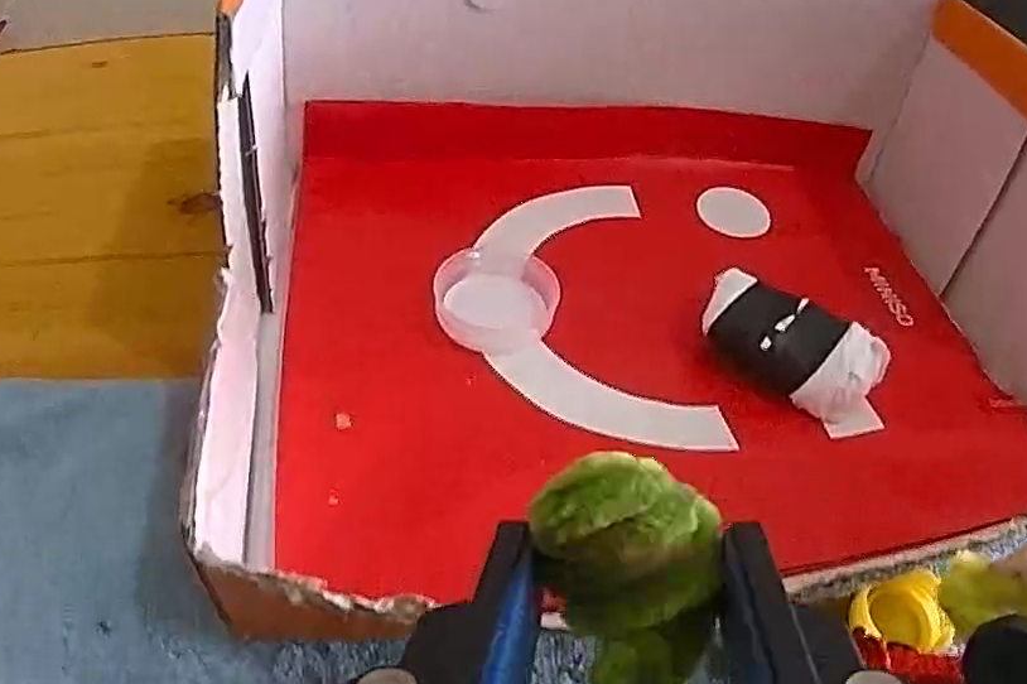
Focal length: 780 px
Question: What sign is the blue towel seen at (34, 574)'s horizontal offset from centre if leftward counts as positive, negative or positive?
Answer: Positive.

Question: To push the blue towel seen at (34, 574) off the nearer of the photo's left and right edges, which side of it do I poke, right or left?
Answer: Right.

